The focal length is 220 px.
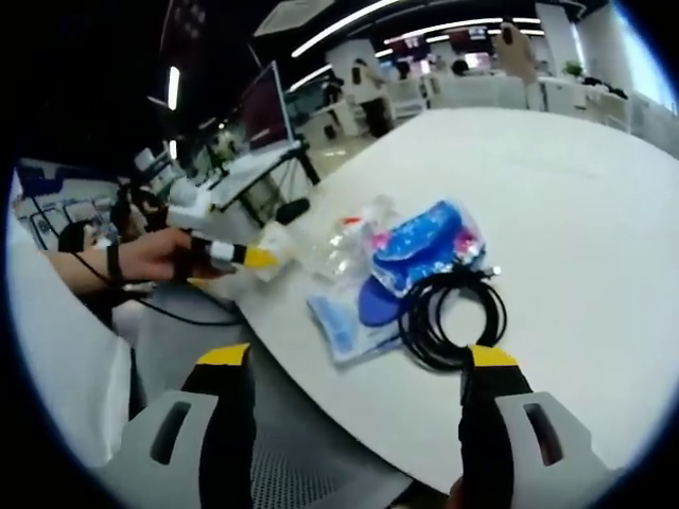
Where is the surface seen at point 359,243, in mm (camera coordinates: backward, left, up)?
(-333, -12, 7)

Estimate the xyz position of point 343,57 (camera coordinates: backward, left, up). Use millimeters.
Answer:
(-3077, 151, 3552)

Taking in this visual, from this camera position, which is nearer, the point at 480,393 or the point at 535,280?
the point at 480,393

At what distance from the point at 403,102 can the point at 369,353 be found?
3.193 metres

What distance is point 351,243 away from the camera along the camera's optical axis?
0.327 m

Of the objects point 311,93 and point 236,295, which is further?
point 311,93

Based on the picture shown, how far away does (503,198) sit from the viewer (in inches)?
12.28

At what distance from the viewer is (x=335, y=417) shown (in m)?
0.179

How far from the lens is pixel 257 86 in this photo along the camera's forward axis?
49.3 centimetres

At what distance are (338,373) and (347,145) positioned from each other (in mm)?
4013

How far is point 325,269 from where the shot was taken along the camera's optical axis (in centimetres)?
35.2

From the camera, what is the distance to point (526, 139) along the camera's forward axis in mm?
431

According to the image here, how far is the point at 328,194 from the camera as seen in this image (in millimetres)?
566

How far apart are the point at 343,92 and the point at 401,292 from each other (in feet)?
14.419

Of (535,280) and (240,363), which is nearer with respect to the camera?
(240,363)

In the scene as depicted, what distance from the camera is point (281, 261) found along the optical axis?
326 millimetres

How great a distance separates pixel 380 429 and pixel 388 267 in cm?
18.1
